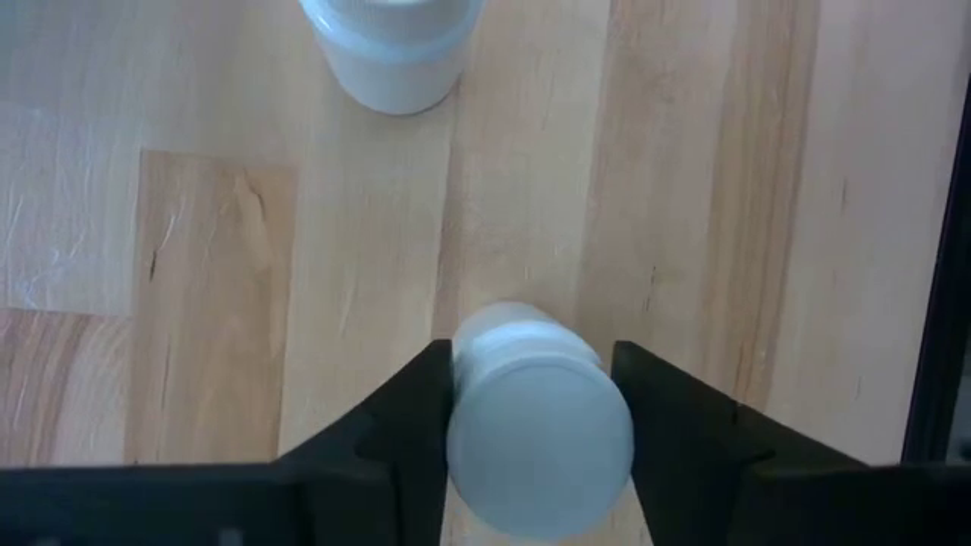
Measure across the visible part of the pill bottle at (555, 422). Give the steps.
True span ≈ 3.3 cm
Endpoints: (451, 416), (632, 427)
Span in the image = √((632 - 451)² + (427 - 416)²) = 181 px
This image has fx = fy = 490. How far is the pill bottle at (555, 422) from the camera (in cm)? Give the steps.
Distance from the camera = focal length · true span / span in the image = 490 · 3.3 / 181 = 8.9 cm
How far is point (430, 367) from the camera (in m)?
0.09
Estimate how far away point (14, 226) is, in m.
0.14
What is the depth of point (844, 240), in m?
0.20
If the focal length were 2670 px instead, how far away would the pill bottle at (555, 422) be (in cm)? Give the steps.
Distance from the camera = focal length · true span / span in the image = 2670 · 3.3 / 181 = 48.7 cm
